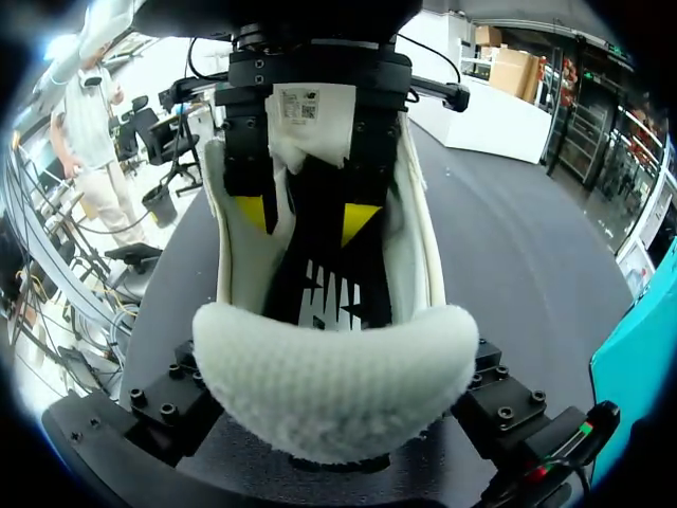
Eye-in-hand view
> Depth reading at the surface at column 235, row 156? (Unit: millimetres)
105
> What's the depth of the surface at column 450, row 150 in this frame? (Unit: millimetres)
345
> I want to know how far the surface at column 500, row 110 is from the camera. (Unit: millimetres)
283
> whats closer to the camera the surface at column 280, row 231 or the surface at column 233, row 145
surface at column 233, row 145
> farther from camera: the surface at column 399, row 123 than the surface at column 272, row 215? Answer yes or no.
no
